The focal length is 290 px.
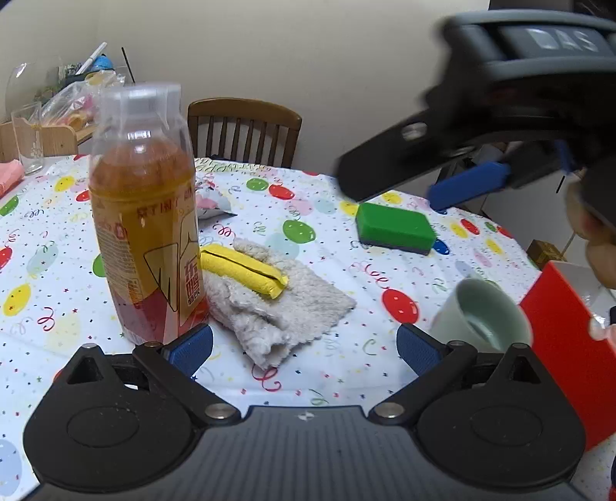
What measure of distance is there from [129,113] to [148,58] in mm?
1081

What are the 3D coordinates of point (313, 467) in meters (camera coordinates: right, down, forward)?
(0.002, 0.038, 0.042)

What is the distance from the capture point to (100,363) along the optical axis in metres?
0.069

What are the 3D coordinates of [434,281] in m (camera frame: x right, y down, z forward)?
(0.159, 0.029, 0.328)

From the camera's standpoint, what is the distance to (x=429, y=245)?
0.359 m

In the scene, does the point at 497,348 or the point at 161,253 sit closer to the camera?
the point at 161,253

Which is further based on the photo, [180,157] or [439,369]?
[180,157]

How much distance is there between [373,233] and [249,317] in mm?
212

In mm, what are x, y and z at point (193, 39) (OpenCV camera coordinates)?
(-400, -786, 764)

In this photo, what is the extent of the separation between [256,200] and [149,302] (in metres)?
0.267

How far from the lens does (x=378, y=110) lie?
101.1cm

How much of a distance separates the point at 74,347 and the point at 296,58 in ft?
3.494

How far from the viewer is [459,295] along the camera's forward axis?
0.219 m

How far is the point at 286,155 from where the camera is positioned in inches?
39.42

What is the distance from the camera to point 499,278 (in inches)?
14.50

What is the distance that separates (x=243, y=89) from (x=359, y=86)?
437mm

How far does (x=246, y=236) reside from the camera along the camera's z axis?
1.074 feet

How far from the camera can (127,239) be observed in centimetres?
12.5

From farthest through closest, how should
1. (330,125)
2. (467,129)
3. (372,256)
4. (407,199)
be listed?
(330,125) → (407,199) → (372,256) → (467,129)

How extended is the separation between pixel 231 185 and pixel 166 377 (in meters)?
0.375

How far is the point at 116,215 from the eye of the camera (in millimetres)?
117

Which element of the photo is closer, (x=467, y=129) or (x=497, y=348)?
(x=467, y=129)

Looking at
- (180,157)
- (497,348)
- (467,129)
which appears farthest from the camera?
(497,348)
